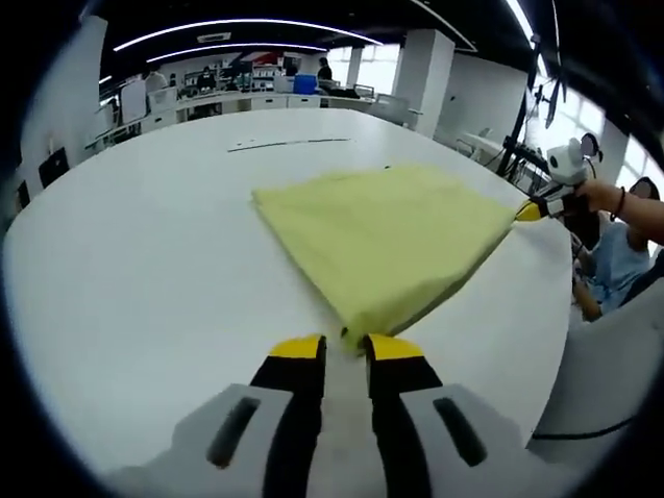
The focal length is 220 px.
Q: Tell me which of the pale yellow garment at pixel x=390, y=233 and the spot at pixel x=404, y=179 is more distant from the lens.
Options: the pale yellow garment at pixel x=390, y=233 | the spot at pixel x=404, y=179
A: the spot at pixel x=404, y=179
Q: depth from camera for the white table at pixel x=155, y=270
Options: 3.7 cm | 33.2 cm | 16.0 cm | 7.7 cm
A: 16.0 cm
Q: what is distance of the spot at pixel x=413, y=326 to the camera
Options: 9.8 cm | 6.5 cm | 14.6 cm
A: 14.6 cm
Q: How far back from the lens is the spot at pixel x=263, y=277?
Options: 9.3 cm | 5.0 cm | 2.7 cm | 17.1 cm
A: 17.1 cm
